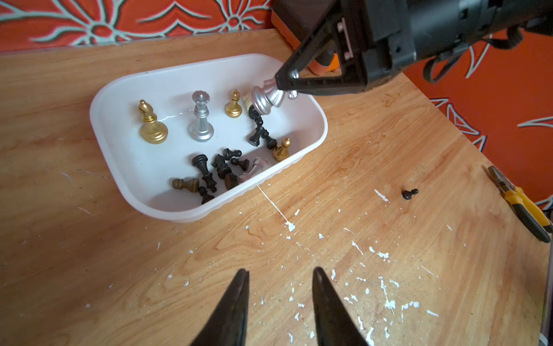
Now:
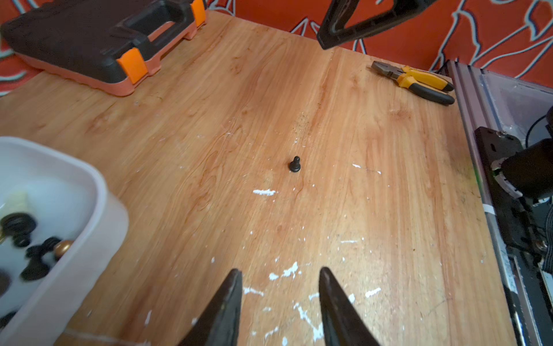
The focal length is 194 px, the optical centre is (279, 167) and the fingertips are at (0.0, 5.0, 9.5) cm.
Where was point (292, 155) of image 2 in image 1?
[407, 187]
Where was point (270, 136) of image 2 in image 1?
[395, 163]
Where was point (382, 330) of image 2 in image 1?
[429, 340]
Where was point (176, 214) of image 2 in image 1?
[325, 168]
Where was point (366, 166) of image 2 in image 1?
[456, 233]
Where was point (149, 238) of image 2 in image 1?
[308, 169]
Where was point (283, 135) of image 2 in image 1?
[404, 169]
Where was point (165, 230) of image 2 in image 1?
[317, 172]
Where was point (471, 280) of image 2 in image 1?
out of view
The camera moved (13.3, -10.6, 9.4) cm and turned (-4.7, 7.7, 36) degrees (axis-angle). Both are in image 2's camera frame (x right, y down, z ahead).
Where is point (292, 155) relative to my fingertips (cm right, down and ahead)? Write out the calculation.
Match in image 1: (407, 187)
Lens distortion: small
With the camera's turn undone = (407, 187) rotated by (4.7, -7.7, -36) degrees = (359, 105)
Shift in x = 359 - 292 = 67 px
Pixels from centre = 359 - 279 = 80 px
Depth = (focal length * move right - pixels from centre * move ahead) / shift = (194 * 13.3 - 80 * 9.4) / 67 = (2580.2 - 752) / 67 = 1828.2 / 67 = 27.3 cm
Right of the camera ≈ 1.9 cm
Down from the camera ≈ -1.5 cm
From the fingertips = (right, down, depth) - fingertips = (1.9, -1.5, 27.3) - (0.0, 5.0, 9.5) = (1.9, -6.5, 17.8) cm
Between the fingers? no
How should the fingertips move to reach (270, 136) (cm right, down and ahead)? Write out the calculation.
Match in image 1: (395, 163)
Lens distortion: small
With the camera's turn undone = (395, 163) rotated by (4.7, -7.7, -36) degrees = (338, 92)
Shift in x = 338 - 270 = 68 px
Pixels from centre = 338 - 279 = 59 px
Depth = (focal length * move right - pixels from centre * move ahead) / shift = (194 * 13.3 - 59 * 9.4) / 68 = (2580.2 - 554.6) / 68 = 2025.6 / 68 = 29.8 cm
Right of the camera ≈ -1.5 cm
Down from the camera ≈ -4.4 cm
From the fingertips = (right, down, depth) - fingertips = (-1.5, -4.4, 29.8) - (0.0, 5.0, 9.5) = (-1.5, -9.4, 20.3) cm
Between the fingers? no
